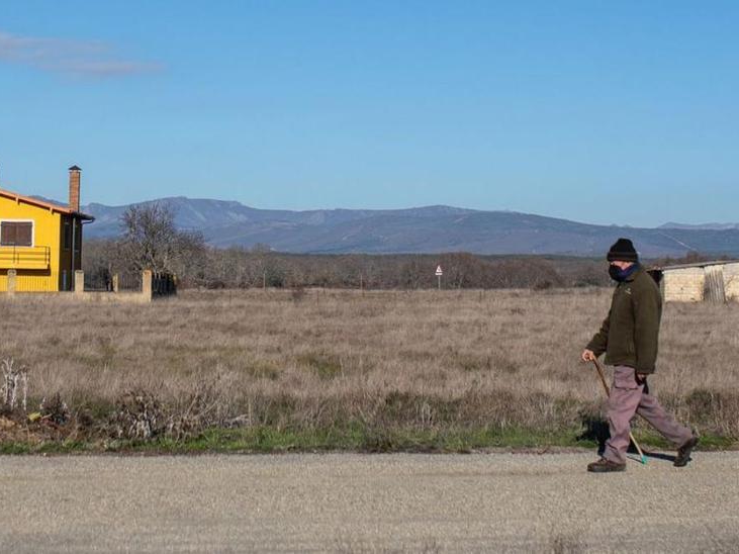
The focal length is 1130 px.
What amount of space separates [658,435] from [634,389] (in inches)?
60.9

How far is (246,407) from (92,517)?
189 inches

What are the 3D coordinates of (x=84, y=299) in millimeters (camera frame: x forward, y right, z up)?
(45142, -11537, -922)

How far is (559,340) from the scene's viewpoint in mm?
26433

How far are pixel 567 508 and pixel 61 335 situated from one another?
20469 mm

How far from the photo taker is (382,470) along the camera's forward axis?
8.36 meters

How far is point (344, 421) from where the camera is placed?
11083mm

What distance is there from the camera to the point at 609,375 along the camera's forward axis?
17.3 m

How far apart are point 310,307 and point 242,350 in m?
18.7

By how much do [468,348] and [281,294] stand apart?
34.5m

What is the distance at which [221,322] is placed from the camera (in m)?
32.0

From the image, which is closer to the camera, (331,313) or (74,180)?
(331,313)

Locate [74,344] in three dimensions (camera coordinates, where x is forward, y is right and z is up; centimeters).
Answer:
(2347, -621, -142)

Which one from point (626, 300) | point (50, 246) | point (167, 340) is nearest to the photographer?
point (626, 300)

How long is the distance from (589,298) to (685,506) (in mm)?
45908

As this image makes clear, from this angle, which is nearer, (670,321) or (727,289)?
(670,321)

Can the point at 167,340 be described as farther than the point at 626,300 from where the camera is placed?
Yes

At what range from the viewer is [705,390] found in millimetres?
13437

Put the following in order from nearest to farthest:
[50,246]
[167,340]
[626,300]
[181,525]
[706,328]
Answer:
[181,525] < [626,300] < [167,340] < [706,328] < [50,246]

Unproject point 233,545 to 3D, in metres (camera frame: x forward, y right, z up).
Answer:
(6.32, -0.77, -1.51)

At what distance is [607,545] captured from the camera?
255 inches

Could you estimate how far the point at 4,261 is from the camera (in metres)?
48.4

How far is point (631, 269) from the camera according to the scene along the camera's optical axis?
29.6 feet
